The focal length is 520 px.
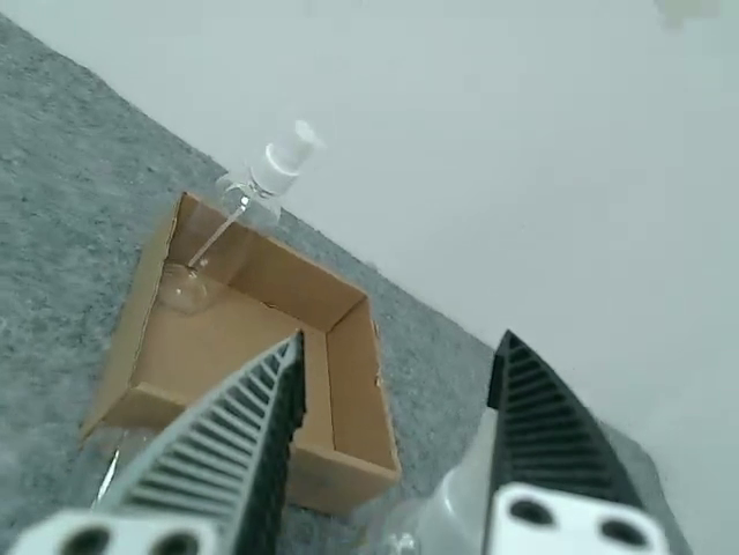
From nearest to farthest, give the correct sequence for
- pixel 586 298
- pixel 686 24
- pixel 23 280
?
pixel 23 280 < pixel 686 24 < pixel 586 298

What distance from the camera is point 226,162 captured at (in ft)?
1.764

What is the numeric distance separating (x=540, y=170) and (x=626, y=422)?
1.487 ft

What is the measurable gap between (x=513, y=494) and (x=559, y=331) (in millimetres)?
647

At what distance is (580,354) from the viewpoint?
0.707 meters

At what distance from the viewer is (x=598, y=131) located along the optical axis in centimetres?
52.0

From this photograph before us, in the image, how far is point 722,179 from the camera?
1.785ft

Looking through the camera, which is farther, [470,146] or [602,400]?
[602,400]

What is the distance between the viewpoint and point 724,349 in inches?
26.97

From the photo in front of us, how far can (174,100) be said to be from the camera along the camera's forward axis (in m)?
0.511

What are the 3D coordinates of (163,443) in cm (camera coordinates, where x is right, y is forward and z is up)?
(-3.5, 8.8, -2.7)

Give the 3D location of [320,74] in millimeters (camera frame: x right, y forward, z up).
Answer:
(-45, 493, 195)

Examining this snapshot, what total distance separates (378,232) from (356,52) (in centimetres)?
20.2

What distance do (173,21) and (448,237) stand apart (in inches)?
13.92

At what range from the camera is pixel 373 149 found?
547 mm

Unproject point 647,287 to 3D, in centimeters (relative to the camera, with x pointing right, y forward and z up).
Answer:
(33.8, 63.4, -0.7)

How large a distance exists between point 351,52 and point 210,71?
0.443 feet

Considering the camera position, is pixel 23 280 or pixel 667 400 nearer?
pixel 23 280

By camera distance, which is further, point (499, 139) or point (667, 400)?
point (667, 400)

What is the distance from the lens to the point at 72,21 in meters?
0.460

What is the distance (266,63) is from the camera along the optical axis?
487 mm

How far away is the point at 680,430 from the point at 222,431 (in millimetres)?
892

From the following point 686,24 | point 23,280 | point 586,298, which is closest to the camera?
point 23,280
